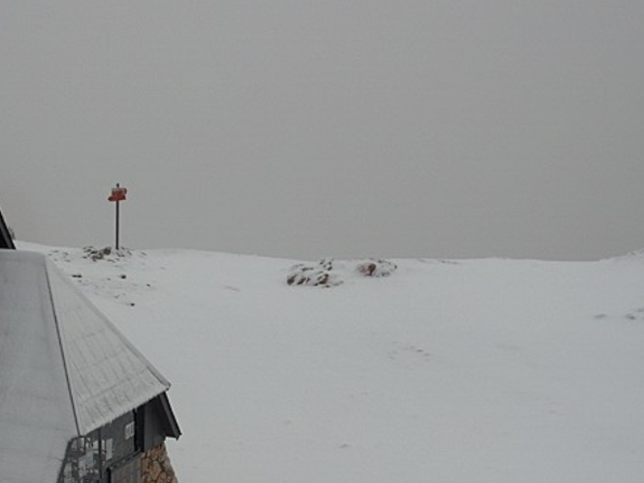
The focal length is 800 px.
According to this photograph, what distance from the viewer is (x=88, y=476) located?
11325mm

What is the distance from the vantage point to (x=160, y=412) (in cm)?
1313

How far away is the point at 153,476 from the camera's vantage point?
42.9 feet

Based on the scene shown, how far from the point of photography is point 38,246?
35175 millimetres

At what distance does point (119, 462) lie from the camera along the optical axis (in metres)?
12.1

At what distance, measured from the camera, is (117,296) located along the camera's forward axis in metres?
27.5

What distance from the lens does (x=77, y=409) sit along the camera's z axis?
10.1m

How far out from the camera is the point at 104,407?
10.9m

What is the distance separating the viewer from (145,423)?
12.8 m
